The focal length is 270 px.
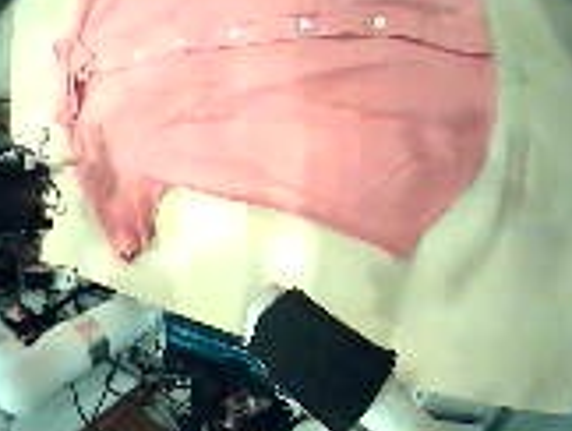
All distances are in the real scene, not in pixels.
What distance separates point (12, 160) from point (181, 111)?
0.218 meters

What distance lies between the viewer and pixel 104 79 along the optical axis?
33.6 centimetres

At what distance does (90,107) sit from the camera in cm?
35.4

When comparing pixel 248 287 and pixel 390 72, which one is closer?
pixel 390 72

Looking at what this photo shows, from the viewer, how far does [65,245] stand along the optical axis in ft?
1.436

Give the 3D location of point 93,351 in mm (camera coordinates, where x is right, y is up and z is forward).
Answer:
(-286, -213, 301)

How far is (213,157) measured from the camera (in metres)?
0.314

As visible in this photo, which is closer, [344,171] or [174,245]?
[344,171]

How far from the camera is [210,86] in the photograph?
0.297 m

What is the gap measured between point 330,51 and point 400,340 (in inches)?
12.30

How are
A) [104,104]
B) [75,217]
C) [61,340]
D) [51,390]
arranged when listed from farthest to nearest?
[75,217] > [104,104] > [61,340] > [51,390]

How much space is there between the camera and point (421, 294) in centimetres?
27.8

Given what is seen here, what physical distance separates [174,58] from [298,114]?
0.583 ft

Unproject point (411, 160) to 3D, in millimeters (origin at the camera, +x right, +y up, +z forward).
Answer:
(124, 54, 265)

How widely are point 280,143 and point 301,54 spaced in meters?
0.098

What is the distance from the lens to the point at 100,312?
353 mm

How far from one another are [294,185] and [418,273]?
0.159 meters

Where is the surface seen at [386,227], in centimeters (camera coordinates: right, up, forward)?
(10.3, -1.0, 28.0)

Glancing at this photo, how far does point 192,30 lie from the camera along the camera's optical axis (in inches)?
11.49

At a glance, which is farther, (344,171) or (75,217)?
(75,217)

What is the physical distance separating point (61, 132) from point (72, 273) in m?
0.325

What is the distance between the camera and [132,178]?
0.352 m

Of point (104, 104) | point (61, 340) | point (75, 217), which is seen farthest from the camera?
point (75, 217)
